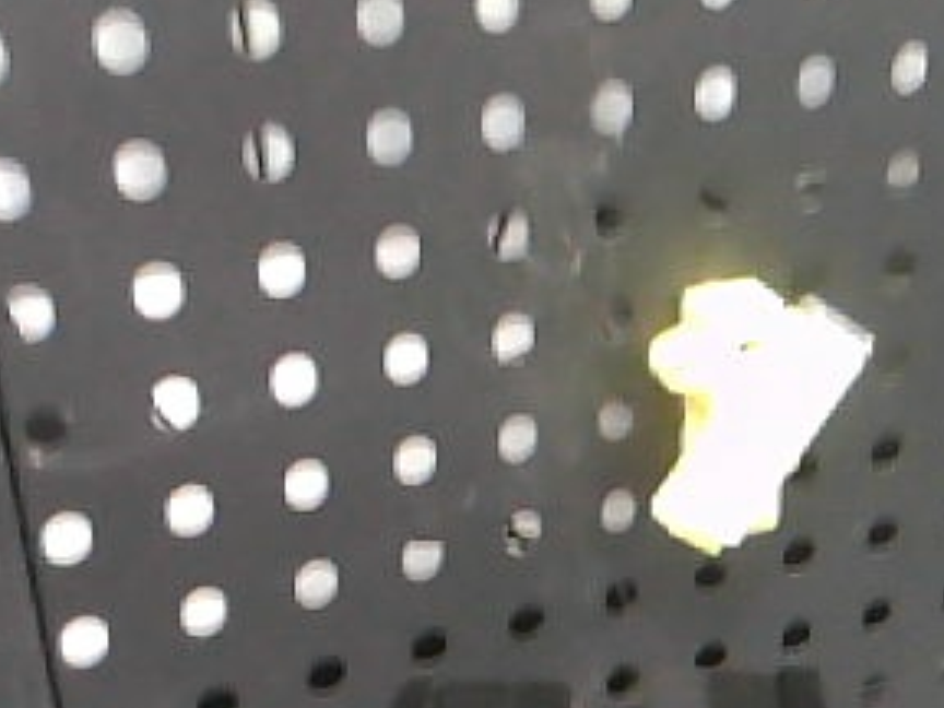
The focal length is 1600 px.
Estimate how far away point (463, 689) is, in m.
0.105
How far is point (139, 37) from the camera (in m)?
0.191
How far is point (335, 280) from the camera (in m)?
0.212
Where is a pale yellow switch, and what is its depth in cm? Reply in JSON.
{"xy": [762, 365], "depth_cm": 23.0}
